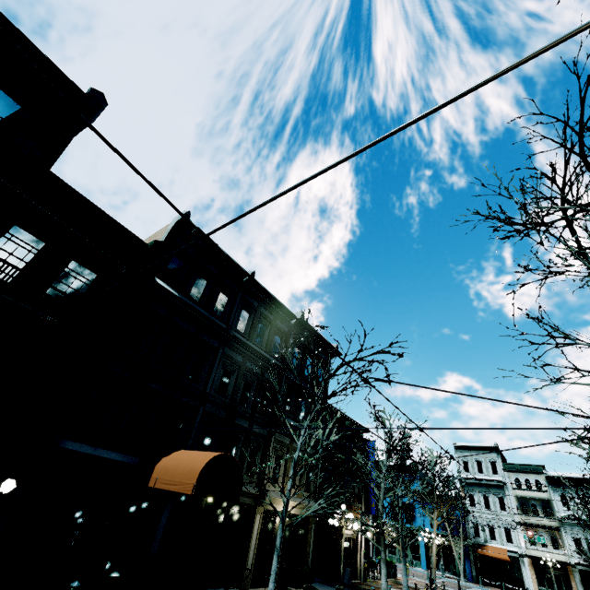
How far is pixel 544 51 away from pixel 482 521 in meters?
49.3

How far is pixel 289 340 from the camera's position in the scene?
20.0 m

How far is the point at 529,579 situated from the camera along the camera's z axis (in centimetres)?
3092

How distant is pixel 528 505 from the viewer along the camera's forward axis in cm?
3425

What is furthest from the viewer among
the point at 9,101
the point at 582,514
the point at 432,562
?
the point at 582,514

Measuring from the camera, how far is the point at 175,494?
11.8 metres

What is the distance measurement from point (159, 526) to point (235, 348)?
7.98 metres

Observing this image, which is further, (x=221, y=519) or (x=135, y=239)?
(x=221, y=519)

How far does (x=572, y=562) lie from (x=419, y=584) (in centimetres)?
1872

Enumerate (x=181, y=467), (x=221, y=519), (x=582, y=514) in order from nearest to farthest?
(x=181, y=467) → (x=221, y=519) → (x=582, y=514)

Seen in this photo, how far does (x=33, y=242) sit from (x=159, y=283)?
4.49 meters

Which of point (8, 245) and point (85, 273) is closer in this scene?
point (8, 245)

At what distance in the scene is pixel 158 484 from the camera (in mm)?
9453

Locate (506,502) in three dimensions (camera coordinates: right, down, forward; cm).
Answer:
(2555, 2510, 3562)

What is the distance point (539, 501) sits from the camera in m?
34.0

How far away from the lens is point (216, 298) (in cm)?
1625

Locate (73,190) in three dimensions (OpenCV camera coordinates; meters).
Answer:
(-7.93, -3.74, 10.55)

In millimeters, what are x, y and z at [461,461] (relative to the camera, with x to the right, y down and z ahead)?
(22651, 22651, 40156)

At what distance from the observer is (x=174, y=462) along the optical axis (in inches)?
384

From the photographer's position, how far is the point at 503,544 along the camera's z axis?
33.7 m

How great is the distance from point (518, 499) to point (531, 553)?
494 centimetres

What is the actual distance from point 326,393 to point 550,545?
105ft
